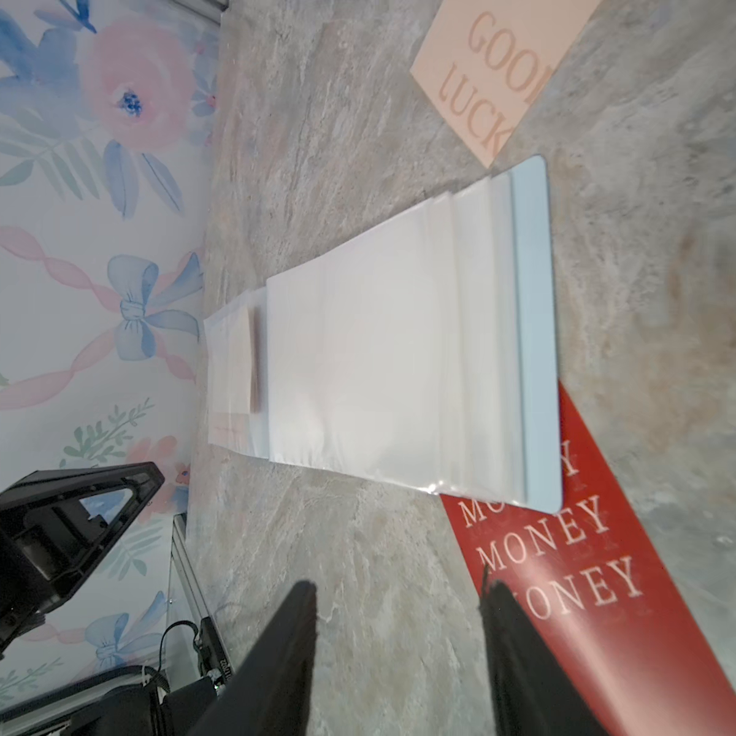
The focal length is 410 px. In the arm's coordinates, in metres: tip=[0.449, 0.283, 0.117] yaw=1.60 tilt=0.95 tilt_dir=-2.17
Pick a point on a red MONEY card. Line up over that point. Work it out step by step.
Red MONEY card: at (576, 573)
Spot straight below the gripper: (604, 514)
Gap right in the picture: about -0.012 m
Gap up in the picture: about -0.026 m
Picture right, in the arm's axes = (cos(yaw), sin(yaw)) = (cos(1.60), sin(1.60)) = (-0.029, 1.000)
Picture up, in the arm's axes = (-sin(yaw), cos(yaw)) = (-1.000, -0.029)
Move = gap right * picture right + gap up * picture up = -0.012 * (-0.029, 1.000) + (-0.026) * (-1.000, -0.029) = (0.026, -0.011) m
Target = tip + move = (0.449, 0.283) + (0.026, -0.011) = (0.475, 0.272) m
Length of the move = sqrt(0.026^2 + (-0.011)^2) = 0.028 m
Lined up before moving (within 0.02 m)? 0.028 >= 0.02, so no
